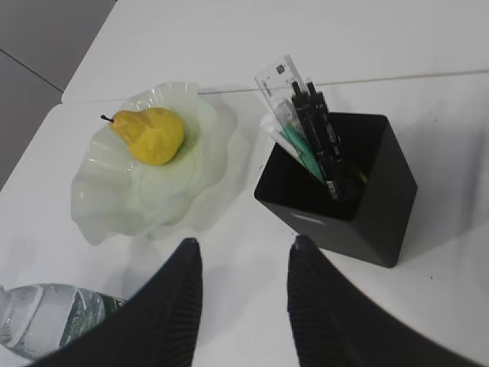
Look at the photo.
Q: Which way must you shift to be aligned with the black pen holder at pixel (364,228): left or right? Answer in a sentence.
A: The black pen holder at pixel (364,228) lies to the gripper's right.
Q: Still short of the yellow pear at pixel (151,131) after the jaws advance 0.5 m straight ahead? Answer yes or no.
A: no
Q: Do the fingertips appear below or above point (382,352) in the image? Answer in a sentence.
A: The fingertips appear above point (382,352) in the image.
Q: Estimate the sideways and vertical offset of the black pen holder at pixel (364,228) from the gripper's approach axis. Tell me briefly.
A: Go 0.073 m to the right and 0.050 m down.
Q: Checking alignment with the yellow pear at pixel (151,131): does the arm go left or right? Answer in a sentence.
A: In this image, the yellow pear at pixel (151,131) sits on the gripper's left.
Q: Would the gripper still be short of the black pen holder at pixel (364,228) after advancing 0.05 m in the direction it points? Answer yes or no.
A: yes
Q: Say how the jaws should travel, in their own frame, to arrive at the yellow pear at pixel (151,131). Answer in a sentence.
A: Move 0.102 m to the left, 0.071 m down and 0.327 m forward.
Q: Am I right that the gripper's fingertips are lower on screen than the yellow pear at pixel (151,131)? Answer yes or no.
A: Yes.
